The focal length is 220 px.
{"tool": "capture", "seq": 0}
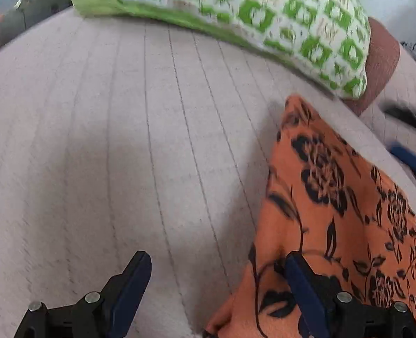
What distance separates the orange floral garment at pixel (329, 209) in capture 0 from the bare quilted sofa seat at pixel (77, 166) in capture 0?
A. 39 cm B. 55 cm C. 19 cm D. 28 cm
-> C
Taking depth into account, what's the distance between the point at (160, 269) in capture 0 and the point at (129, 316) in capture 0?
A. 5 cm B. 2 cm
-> A
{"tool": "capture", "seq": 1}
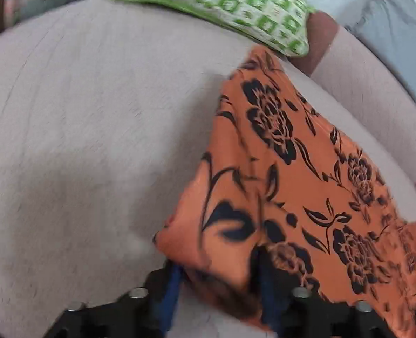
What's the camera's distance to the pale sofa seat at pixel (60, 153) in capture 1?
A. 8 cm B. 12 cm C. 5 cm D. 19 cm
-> B
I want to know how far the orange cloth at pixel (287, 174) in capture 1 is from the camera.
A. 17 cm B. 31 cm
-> A
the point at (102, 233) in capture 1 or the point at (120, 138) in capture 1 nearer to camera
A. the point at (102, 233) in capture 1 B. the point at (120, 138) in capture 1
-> A
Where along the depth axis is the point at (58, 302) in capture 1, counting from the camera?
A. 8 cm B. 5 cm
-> A
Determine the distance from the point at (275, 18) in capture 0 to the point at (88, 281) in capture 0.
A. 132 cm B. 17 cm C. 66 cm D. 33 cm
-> D
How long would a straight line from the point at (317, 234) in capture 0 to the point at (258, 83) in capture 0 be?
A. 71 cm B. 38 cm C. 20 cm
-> C
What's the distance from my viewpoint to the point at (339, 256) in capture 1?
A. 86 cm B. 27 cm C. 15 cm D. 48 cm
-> C
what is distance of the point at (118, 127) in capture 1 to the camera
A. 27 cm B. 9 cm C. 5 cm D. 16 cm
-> D
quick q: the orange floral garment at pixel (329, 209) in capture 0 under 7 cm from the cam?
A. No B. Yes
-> A
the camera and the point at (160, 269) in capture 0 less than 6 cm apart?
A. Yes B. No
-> B
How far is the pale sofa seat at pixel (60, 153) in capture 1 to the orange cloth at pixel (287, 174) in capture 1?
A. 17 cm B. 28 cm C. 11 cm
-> A
